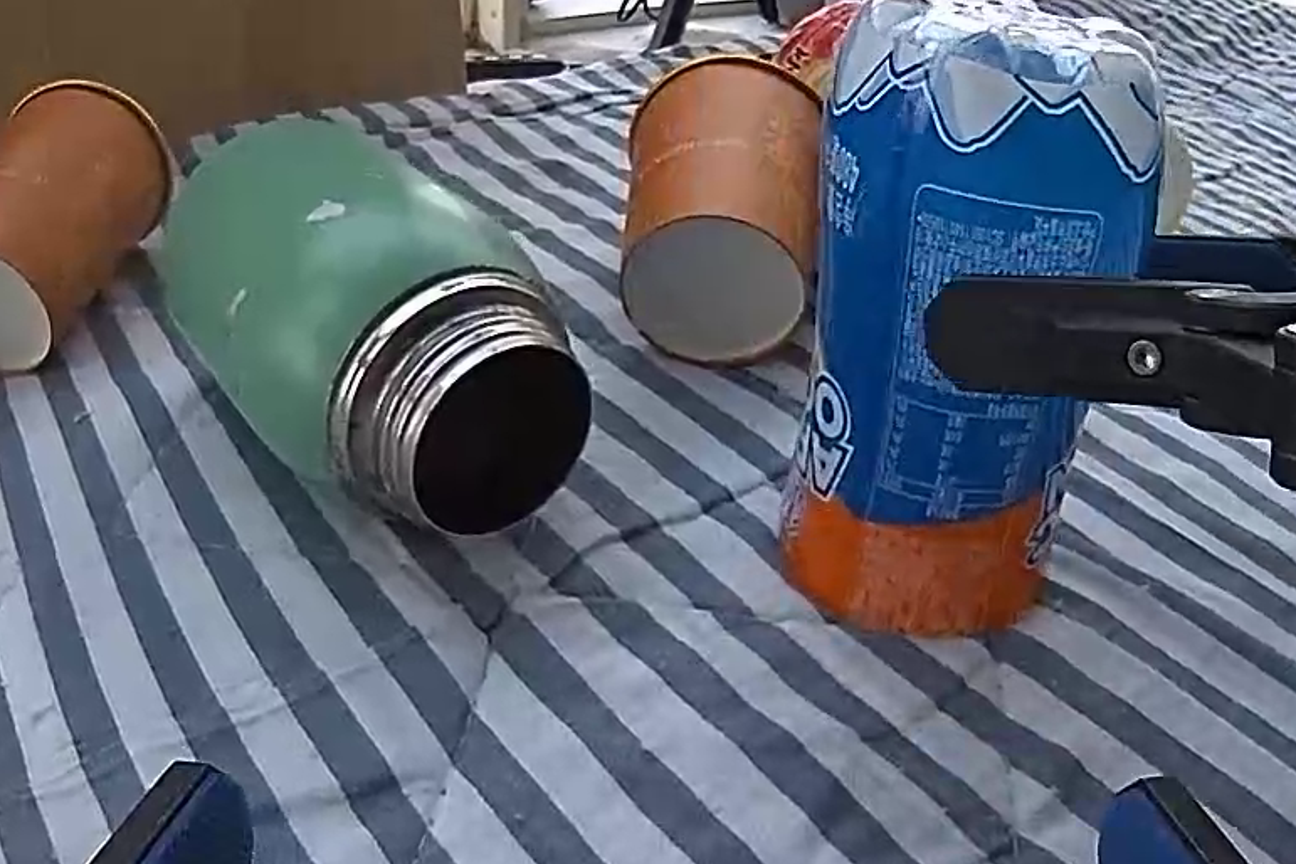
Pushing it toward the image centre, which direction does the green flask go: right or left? right
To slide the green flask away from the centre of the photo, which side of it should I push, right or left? right
